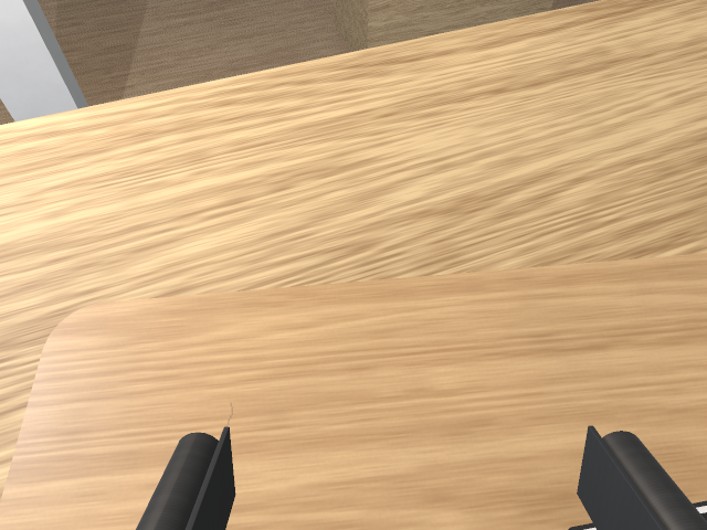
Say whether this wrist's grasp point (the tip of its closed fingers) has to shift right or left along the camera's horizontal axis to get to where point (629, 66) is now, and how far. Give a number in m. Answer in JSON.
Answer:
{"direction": "right", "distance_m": 0.106}

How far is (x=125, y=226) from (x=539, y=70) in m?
0.17

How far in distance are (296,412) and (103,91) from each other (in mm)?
1878

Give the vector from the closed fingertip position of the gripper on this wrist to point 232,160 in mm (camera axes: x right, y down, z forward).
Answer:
(-53, -73, 89)

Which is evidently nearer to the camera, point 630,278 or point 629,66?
point 630,278

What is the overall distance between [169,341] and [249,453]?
0.04m

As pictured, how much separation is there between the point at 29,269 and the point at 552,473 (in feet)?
0.51

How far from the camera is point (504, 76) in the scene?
215 mm

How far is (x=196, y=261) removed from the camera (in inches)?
6.24

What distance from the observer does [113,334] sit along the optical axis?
5.64 inches

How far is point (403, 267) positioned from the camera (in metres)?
0.16

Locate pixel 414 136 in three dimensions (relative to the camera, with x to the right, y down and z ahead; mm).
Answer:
(23, -48, 193)

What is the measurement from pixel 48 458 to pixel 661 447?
0.15 metres

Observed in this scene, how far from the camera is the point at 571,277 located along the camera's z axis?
0.509 feet

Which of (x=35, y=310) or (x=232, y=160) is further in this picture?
(x=232, y=160)

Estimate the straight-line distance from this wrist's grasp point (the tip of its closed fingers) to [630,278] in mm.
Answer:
99

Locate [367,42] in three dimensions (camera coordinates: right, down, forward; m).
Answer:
(0.045, -0.718, 1.681)

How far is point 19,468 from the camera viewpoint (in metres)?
0.12

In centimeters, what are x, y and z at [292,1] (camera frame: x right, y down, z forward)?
(-24.2, -104.1, 205.8)

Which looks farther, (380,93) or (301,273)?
(380,93)

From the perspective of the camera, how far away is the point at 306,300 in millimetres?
150

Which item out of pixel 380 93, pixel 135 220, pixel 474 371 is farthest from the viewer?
pixel 380 93

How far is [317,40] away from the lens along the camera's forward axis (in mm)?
1896

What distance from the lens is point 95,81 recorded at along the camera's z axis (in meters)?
1.74

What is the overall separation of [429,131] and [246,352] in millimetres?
107

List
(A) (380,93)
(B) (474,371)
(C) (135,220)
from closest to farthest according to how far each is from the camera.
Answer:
(B) (474,371) < (C) (135,220) < (A) (380,93)
